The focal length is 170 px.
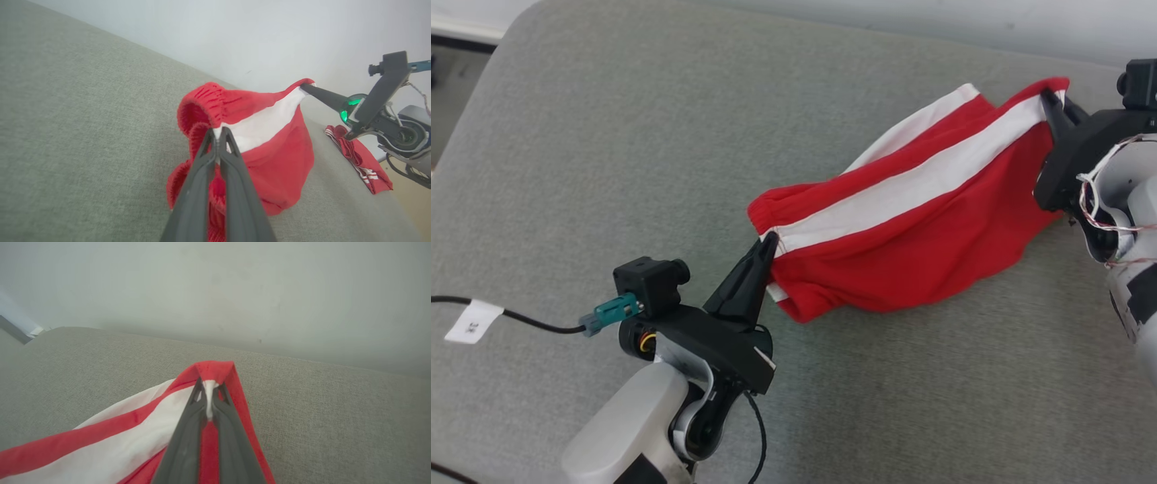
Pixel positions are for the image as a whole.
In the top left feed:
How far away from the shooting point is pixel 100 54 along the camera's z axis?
21.5 cm

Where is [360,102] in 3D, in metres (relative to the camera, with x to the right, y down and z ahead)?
(0.200, -0.035, 0.221)

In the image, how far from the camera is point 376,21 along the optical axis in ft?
1.502

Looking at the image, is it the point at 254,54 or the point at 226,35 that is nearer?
the point at 226,35

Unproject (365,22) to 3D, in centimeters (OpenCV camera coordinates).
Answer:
(44.8, -31.7, 46.0)

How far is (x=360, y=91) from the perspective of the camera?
0.643m

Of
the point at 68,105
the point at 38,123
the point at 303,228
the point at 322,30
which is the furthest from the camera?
the point at 322,30

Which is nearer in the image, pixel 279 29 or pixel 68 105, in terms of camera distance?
pixel 68 105

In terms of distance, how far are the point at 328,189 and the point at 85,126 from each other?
34.9cm

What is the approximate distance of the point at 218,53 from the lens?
1.587 feet

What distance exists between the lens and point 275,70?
0.545 meters

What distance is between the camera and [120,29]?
405 millimetres

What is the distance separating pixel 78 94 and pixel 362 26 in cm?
71.4

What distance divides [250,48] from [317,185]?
406mm

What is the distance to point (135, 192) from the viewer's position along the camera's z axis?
12.8 cm

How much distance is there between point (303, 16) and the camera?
1.428 ft

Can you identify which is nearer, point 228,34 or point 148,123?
point 148,123

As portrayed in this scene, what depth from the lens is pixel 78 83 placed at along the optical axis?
0.541 ft

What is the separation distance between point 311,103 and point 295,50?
25.8cm

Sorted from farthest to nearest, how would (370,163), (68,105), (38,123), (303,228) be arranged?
1. (370,163)
2. (303,228)
3. (68,105)
4. (38,123)

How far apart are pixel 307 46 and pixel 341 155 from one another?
0.339 meters

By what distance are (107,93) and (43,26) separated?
0.156 meters

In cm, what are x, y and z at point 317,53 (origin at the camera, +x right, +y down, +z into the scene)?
(32.6, -24.1, 51.5)
